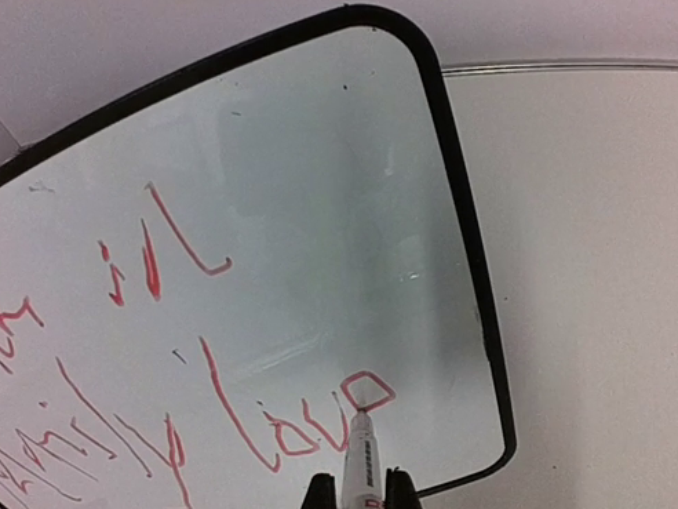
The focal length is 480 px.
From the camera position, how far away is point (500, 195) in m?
0.326

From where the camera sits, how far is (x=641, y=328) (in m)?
0.239

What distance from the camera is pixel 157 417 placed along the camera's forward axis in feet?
0.562

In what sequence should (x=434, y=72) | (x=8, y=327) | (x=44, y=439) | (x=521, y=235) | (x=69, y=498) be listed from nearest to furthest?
(x=434, y=72), (x=8, y=327), (x=44, y=439), (x=69, y=498), (x=521, y=235)

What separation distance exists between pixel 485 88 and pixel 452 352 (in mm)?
315

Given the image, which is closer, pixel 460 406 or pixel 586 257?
pixel 460 406

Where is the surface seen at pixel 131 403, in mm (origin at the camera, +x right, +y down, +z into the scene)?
(-82, 58, 167)

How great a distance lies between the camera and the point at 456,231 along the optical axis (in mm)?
140

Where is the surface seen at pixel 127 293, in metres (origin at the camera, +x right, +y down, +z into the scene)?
(-0.068, 0.012, 0.142)

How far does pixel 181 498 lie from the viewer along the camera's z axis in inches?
7.91

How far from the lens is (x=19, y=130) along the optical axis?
67.5 centimetres

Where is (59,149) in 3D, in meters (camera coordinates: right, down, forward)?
(-0.079, -0.029, 0.116)

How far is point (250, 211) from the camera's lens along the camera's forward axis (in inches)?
5.17

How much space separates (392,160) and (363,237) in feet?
0.082

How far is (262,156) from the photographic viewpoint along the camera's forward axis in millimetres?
123

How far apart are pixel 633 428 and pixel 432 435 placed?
12.2 centimetres

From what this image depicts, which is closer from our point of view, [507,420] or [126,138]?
[126,138]

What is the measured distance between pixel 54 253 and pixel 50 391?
2.70 inches

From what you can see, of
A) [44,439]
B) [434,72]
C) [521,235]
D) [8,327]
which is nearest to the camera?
[434,72]

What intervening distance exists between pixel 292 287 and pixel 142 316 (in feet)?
0.171

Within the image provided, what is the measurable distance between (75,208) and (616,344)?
274 mm

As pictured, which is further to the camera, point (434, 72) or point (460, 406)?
point (460, 406)

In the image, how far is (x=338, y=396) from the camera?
0.564ft
